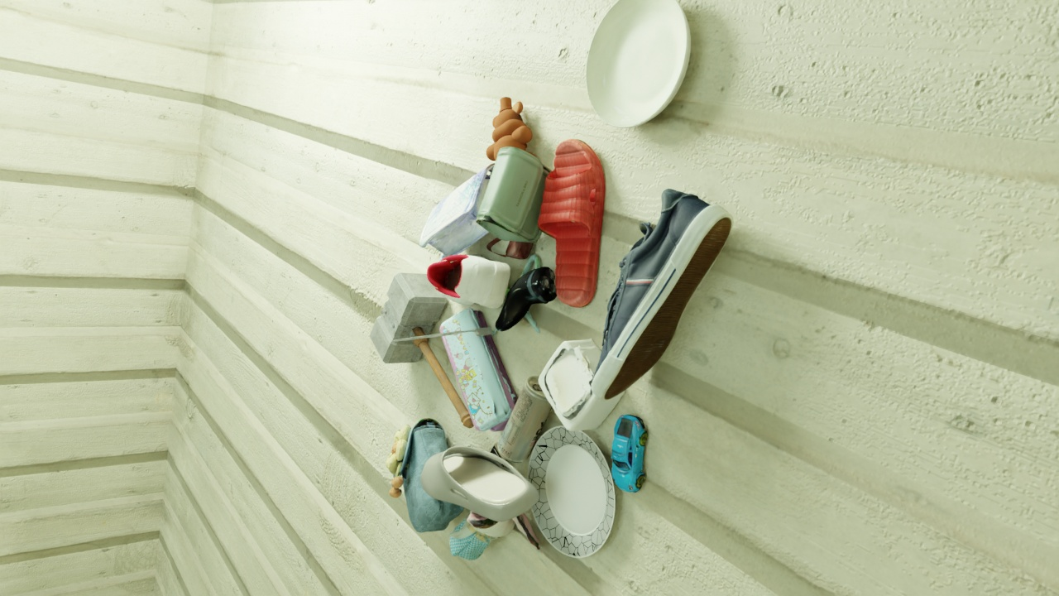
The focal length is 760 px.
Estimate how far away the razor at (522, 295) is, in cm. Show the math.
Opposite edges: (495, 324), (555, 284)
Physical size across the line of sight ≈ 11.2 cm
Apparent size = sqrt((555 - 495)^2 + (324 - 284)^2) = 72 px
Depth = focal length * physical size / apparent size = 760 * 11.2 / 72 = 118.2 cm
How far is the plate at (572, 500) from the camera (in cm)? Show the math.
Opposite edges: (563, 426), (575, 558)
Physical size across the line of sight ≈ 19.4 cm
Apparent size = sqrt((575 - 563)^2 + (558 - 426)^2) = 133 px
Depth = focal length * physical size / apparent size = 760 * 19.4 / 133 = 110.9 cm
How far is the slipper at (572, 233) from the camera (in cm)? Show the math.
Opposite edges: (579, 140), (563, 303)
Physical size across the line of sight ≈ 23.9 cm
Apparent size = sqrt((579 - 563)^2 + (303 - 140)^2) = 164 px
Depth = focal length * physical size / apparent size = 760 * 23.9 / 164 = 110.8 cm
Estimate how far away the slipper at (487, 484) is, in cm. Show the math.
Opposite edges: (426, 461), (535, 502)
Physical size across the line of sight ≈ 18.3 cm
Apparent size = sqrt((535 - 426)^2 + (502 - 461)^2) = 116 px
Depth = focal length * physical size / apparent size = 760 * 18.3 / 116 = 119.9 cm
